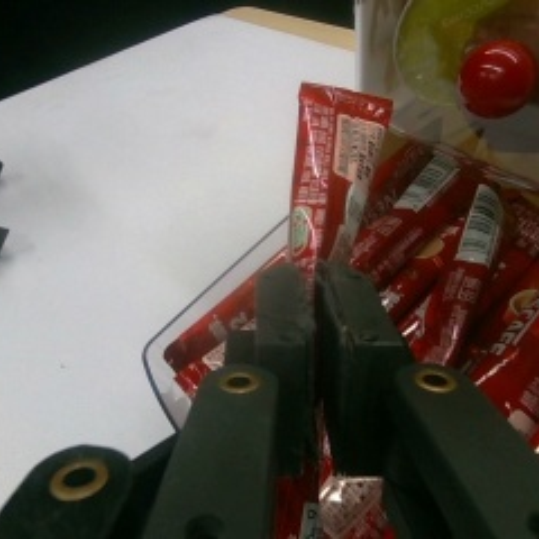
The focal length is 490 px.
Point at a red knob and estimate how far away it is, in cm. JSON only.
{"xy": [499, 68], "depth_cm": 10.9}
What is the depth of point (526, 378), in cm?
13.8
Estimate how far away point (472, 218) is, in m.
0.172
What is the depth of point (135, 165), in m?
0.366
